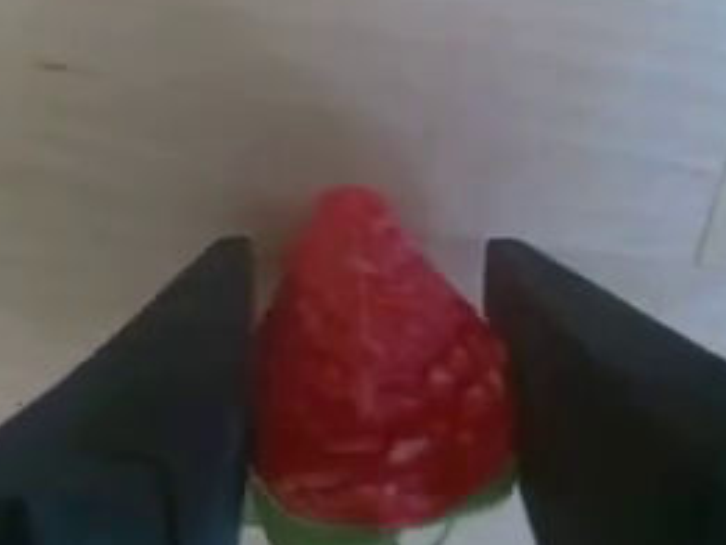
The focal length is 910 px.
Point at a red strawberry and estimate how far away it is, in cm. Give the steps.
Location: (371, 365)
Endpoints: (253, 413), (509, 420)
Size in pixels = √((509 − 253)² + (420 − 413)²) = 256 px
Real size ≈ 2.6 cm
Depth = focal length × real size / size in pixels = 910 × 2.6 / 256 = 9.2 cm
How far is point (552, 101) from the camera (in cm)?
10.5
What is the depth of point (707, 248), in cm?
11.2
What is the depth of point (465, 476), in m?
0.09
